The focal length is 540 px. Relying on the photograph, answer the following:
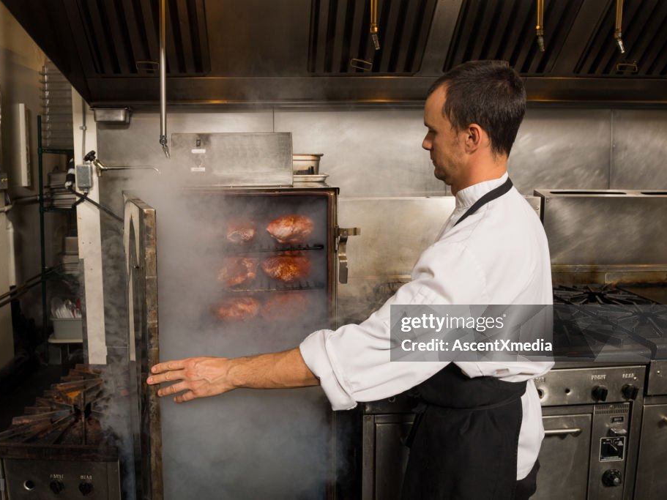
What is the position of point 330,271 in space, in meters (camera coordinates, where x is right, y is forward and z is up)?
(-0.01, 2.27, -0.09)

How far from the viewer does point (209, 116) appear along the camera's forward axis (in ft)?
9.89

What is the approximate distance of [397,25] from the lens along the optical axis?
2846 mm

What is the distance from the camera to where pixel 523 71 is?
10.1 feet

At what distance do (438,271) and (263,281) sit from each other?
1.51m

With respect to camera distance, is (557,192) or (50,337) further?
(50,337)

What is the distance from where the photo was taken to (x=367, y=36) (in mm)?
2835

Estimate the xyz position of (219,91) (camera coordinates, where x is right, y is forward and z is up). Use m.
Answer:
(-0.63, 2.93, 0.87)

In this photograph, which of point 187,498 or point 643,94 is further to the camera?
point 643,94

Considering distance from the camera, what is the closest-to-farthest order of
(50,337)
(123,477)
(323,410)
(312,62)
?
1. (123,477)
2. (323,410)
3. (312,62)
4. (50,337)

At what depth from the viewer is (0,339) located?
13.7ft

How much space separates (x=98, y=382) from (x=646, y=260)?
2.99 metres

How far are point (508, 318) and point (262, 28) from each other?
209 cm

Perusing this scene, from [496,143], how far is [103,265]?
2533 mm

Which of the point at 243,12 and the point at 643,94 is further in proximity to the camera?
the point at 643,94

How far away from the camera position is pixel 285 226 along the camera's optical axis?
2.52 m

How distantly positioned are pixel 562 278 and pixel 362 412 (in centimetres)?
155

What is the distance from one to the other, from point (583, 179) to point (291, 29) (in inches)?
75.6

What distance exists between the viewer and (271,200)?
8.58 ft

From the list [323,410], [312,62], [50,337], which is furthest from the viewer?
[50,337]

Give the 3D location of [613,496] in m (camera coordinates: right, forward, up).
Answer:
(1.18, 2.31, -1.04)

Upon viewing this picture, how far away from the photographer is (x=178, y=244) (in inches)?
92.3

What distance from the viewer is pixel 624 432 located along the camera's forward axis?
227 cm
